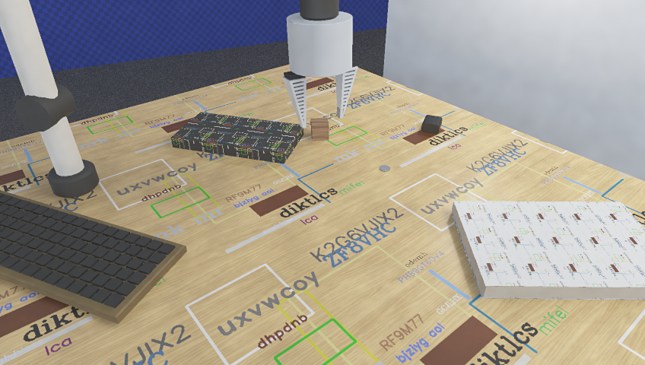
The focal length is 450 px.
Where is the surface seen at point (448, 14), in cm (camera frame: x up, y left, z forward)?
(46.0, -34.5, 123.0)

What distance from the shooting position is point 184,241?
0.632 m

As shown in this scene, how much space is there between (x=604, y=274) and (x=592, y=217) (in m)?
0.119

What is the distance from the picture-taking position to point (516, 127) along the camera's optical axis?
1189mm

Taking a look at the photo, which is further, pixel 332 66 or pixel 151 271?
pixel 151 271

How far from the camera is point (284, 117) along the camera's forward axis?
0.957 meters

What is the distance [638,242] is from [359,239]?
0.367m

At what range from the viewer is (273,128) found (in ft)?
2.838

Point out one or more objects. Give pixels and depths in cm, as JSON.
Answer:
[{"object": "cube", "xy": [319, 129], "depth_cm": 85.9}, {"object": "charger", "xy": [431, 124], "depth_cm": 88.3}, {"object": "keyboard", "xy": [80, 257], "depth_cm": 58.2}, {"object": "box", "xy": [239, 137], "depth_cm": 83.8}]

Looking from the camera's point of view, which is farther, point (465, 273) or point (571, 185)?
point (571, 185)

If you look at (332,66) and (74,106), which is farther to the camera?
(74,106)

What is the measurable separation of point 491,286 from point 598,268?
142 mm

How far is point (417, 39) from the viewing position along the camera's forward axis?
4.401 ft

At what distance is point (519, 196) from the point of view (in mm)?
716

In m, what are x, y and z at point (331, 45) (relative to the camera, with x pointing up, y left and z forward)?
(0.156, -0.010, 0.511)

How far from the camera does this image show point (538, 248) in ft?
1.916

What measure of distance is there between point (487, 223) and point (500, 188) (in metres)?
0.133

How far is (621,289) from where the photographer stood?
1.748ft
